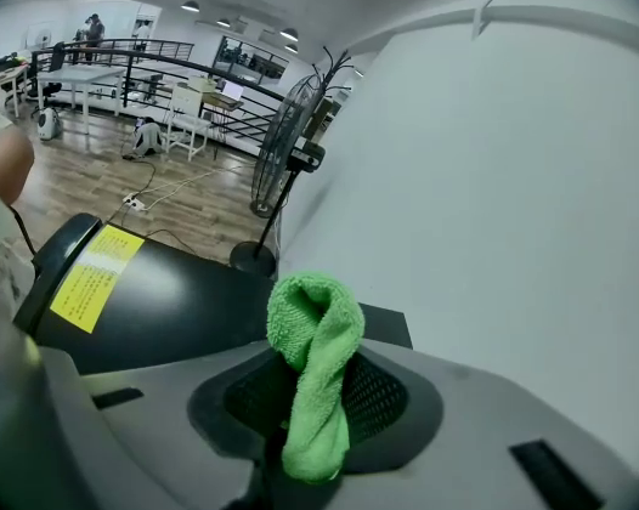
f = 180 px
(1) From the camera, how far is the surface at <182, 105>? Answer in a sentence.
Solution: The distance from the camera to the surface at <182, 105> comes out to 1.31 m.
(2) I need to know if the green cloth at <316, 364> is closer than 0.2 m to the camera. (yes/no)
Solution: yes
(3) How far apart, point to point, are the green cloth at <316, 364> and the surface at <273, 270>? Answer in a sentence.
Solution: Going straight from the green cloth at <316, 364> to the surface at <273, 270> covers 1.51 m.
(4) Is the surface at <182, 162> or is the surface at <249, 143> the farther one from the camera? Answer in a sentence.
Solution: When the surface at <182, 162> and the surface at <249, 143> are compared by camera distance, the farther is the surface at <249, 143>.
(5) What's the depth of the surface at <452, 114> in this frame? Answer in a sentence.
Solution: Along the camera's viewing axis, the surface at <452, 114> is 0.43 m out.
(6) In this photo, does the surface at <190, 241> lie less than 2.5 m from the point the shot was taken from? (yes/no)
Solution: yes
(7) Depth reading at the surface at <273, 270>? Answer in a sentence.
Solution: From the lens, the surface at <273, 270> is about 1.54 m away.
